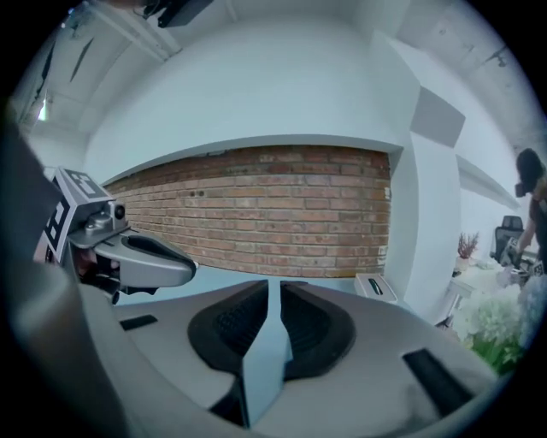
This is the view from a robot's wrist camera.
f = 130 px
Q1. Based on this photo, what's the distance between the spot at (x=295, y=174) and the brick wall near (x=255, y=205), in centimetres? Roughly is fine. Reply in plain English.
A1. ~25 centimeters

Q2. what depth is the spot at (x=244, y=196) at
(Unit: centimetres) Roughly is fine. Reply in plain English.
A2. Estimated at 65 centimeters.

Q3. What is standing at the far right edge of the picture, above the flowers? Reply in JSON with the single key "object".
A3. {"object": "person"}

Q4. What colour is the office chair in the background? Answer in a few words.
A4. Black

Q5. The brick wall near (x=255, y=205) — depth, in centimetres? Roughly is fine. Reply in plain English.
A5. About 65 centimeters from the camera.

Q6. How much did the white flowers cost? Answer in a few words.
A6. Can't tell from the photo

